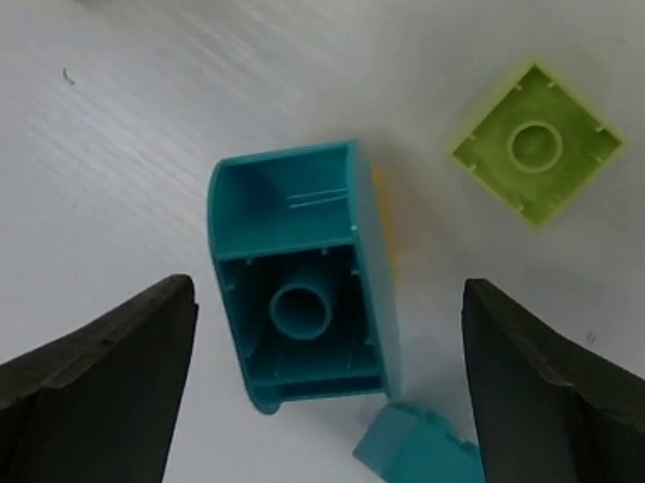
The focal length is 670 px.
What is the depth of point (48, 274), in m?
0.214
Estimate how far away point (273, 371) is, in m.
0.152
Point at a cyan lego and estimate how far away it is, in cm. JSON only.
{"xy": [296, 244], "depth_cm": 13.6}
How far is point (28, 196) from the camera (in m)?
0.207
